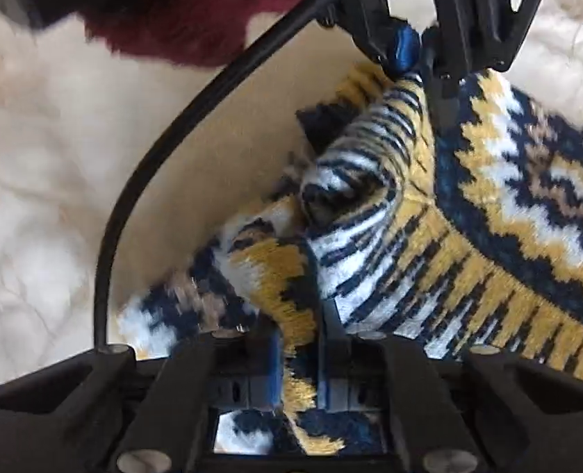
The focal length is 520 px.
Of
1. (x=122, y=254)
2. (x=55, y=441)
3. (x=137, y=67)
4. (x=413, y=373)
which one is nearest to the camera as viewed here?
(x=55, y=441)

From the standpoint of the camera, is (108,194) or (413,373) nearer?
(413,373)

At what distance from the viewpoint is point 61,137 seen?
238mm

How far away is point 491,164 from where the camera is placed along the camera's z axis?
0.223 m

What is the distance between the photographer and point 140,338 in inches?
7.27

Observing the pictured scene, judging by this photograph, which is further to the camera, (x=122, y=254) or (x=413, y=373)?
(x=122, y=254)

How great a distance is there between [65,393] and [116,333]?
0.120 meters

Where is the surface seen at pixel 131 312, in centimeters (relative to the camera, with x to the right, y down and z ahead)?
(-6.1, 3.0, 19.0)

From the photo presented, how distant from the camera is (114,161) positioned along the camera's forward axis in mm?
237

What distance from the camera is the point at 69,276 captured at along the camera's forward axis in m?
0.204

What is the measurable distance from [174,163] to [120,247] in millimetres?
50

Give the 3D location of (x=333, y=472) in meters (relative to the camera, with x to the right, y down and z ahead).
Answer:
(0.005, 0.029, 0.059)

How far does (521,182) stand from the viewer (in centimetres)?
22.2

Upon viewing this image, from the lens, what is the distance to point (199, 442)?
0.064m

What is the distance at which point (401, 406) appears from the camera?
0.071 m

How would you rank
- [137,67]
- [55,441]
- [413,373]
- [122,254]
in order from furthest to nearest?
[137,67], [122,254], [413,373], [55,441]

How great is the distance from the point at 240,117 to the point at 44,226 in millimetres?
113

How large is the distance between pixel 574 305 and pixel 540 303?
0.017 m

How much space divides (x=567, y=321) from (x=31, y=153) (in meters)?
0.251

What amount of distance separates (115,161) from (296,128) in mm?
93

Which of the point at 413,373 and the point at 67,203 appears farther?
the point at 67,203

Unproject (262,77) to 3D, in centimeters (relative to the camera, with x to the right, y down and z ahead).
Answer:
(-1.6, -8.8, 27.8)

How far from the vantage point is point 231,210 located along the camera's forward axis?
0.767 ft
